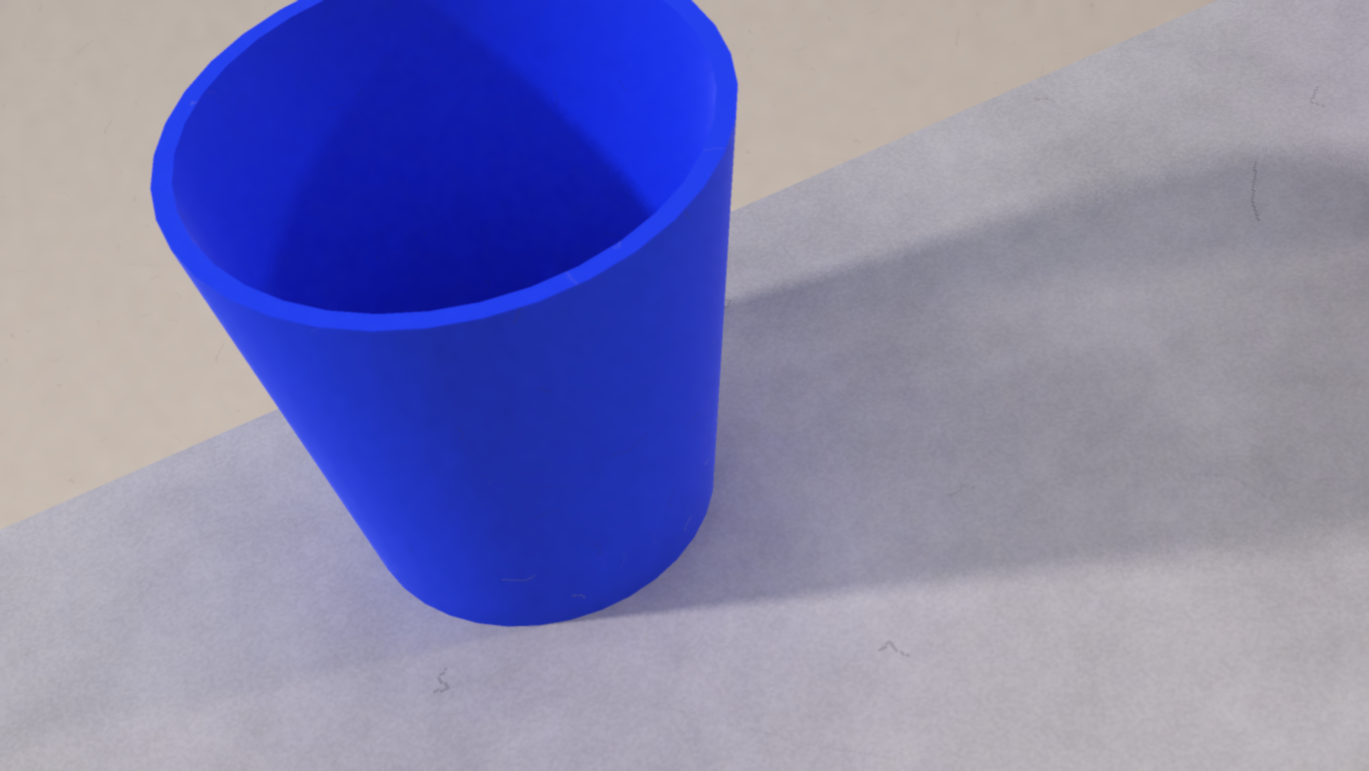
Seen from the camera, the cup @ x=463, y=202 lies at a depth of 33.2 centimeters.
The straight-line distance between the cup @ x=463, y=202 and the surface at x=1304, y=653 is 14.8 centimeters.
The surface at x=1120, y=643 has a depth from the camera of 30.1 centimeters.
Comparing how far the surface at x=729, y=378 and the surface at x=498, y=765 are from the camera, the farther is the surface at x=729, y=378.
